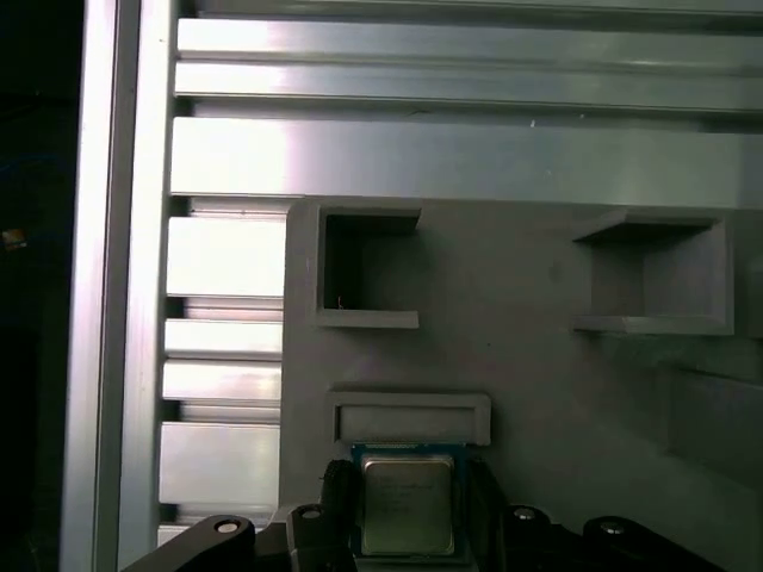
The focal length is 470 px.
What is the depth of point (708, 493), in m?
0.18
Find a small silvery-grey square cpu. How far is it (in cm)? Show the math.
Position in the image: (409, 489)
Edge pixels: (364, 505), (451, 505)
Apparent span = 451 - 364 = 87 px
Real span ≈ 2.7 cm
Depth = focal length · real span / apparent span = 470 · 2.7 / 87 = 14.6 cm
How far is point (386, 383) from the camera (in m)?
0.18
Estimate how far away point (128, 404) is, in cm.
18.3
